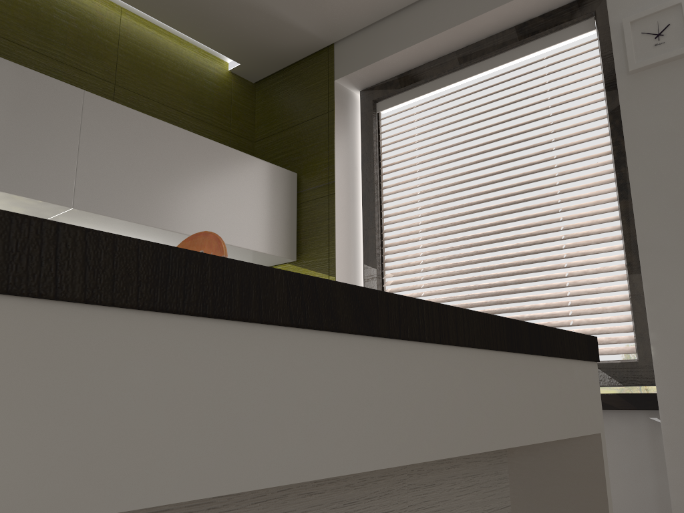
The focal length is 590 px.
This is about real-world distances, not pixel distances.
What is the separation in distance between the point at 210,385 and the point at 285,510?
0.39 metres

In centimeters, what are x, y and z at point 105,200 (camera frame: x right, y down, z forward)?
(-82, -20, 206)

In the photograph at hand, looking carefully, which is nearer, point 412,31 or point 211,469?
point 211,469

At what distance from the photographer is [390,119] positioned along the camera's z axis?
39.8 ft

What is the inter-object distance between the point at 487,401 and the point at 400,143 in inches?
453

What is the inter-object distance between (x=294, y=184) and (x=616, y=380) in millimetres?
1614

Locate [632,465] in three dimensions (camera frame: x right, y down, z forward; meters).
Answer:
(0.85, 0.61, 1.73)

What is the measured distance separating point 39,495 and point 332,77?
8.72 ft

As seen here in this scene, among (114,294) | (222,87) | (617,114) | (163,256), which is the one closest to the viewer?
(114,294)

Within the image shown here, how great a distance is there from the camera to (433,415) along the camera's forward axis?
0.73 meters

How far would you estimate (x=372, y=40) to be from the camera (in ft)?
8.88

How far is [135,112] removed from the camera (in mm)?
2207

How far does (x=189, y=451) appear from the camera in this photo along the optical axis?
1.51 feet

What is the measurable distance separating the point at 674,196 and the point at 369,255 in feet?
4.34

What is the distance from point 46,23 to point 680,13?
2.26 meters

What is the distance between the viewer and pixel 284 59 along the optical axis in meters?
2.98

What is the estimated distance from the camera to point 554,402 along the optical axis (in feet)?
3.40

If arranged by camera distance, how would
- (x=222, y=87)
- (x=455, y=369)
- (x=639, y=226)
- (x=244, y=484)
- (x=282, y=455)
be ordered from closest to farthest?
(x=244, y=484), (x=282, y=455), (x=455, y=369), (x=639, y=226), (x=222, y=87)

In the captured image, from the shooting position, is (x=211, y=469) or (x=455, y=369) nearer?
(x=211, y=469)

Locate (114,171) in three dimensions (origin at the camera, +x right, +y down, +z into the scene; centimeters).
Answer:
(-81, -30, 210)

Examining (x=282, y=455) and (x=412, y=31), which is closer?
(x=282, y=455)

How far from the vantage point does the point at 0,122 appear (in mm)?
1828

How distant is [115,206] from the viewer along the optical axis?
208 centimetres
